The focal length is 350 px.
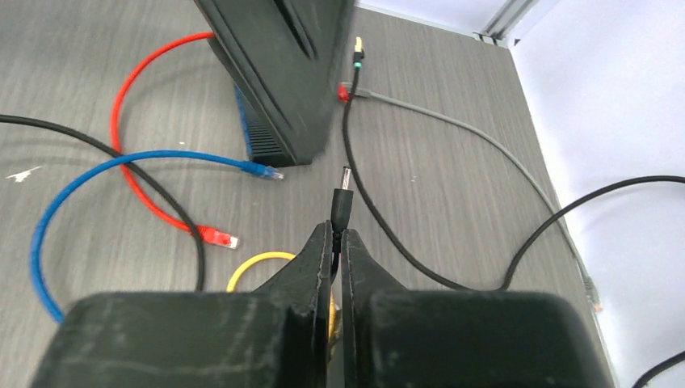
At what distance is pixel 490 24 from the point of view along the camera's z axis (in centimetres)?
63.5

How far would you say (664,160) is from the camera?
387 millimetres

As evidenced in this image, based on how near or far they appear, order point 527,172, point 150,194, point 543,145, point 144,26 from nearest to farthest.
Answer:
point 150,194
point 144,26
point 527,172
point 543,145

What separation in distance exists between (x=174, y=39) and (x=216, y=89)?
0.08 m

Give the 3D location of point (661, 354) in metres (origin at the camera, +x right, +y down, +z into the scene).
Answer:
(0.340, 0.171, 0.372)

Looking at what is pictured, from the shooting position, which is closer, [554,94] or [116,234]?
[116,234]

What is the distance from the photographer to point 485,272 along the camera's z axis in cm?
40.0

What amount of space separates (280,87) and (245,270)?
0.757ft

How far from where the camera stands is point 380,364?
3.1 cm

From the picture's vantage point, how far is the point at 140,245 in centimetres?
29.7

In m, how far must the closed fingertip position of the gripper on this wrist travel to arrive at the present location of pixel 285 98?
0.06

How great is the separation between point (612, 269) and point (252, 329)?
20.65 inches

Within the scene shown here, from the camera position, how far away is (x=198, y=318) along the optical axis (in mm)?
33

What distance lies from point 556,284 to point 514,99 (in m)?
0.29

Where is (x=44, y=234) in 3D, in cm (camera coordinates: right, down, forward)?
(-24.1, 3.2, 27.8)

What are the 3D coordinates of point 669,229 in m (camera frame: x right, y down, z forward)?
(0.353, 0.037, 0.377)

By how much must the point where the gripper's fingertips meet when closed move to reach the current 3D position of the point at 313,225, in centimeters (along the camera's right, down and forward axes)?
(-2.9, 1.3, 20.6)

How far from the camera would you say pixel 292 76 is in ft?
0.41

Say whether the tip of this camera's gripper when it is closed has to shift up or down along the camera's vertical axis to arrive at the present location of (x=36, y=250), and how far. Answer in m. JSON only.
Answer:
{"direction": "down", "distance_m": 0.023}

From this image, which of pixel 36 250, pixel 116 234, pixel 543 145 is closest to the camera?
pixel 36 250

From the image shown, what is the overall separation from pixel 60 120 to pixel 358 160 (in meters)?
0.29

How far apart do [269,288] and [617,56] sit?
1.817 ft

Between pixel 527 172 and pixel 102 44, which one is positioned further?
pixel 527 172

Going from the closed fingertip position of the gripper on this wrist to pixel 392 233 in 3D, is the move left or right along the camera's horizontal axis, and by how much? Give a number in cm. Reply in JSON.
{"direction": "right", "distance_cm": 5.4}

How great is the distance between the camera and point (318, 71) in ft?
0.42

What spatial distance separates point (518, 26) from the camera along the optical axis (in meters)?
0.61

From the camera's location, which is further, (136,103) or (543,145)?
(543,145)
